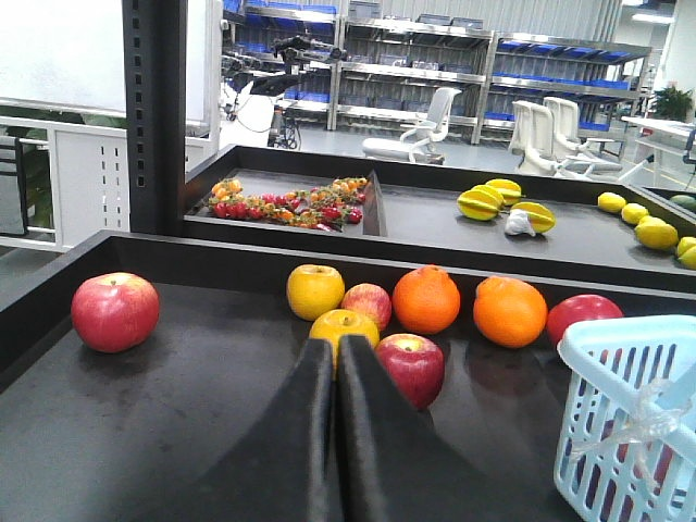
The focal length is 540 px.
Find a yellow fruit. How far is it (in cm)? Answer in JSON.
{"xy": [315, 288], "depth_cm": 73.3}
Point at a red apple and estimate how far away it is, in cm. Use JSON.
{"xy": [368, 299], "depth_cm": 71.7}
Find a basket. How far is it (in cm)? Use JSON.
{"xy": [617, 358], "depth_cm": 51.2}
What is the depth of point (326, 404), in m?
0.087
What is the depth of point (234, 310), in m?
0.772
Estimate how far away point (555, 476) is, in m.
0.488
